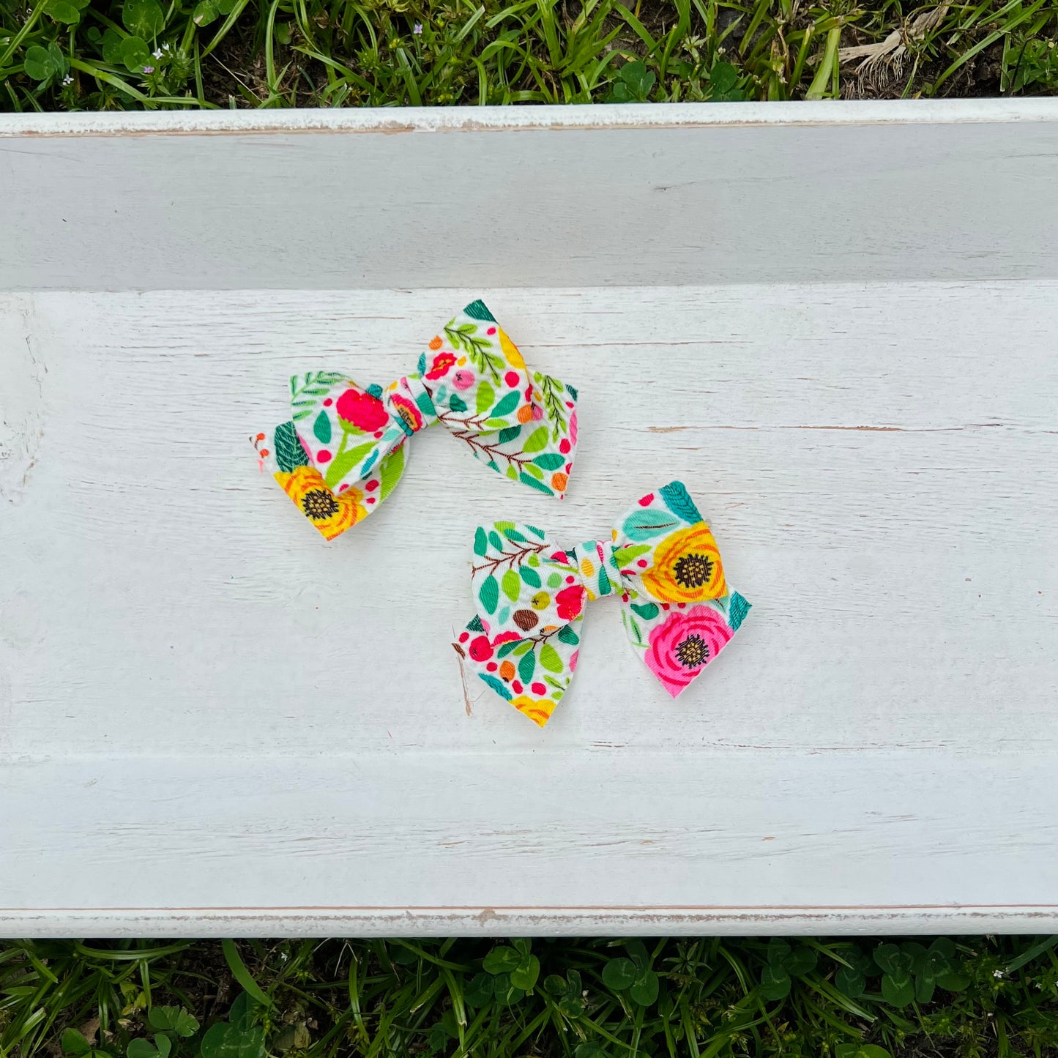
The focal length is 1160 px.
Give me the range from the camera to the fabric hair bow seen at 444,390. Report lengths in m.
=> 0.305 m
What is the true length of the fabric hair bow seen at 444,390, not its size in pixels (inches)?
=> 3.4 in
